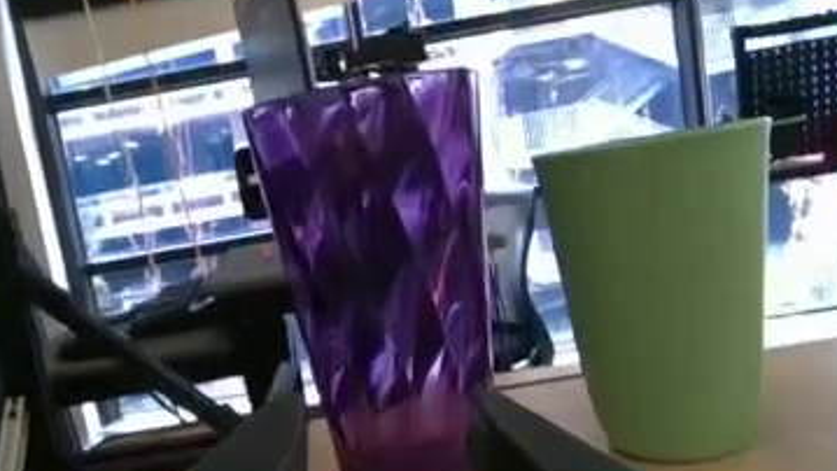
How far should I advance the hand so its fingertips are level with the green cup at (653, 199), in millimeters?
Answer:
Around 161 millimeters
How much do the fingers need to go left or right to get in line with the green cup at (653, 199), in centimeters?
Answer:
10 centimeters to the right
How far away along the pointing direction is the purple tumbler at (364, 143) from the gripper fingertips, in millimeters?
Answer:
Around 145 millimeters
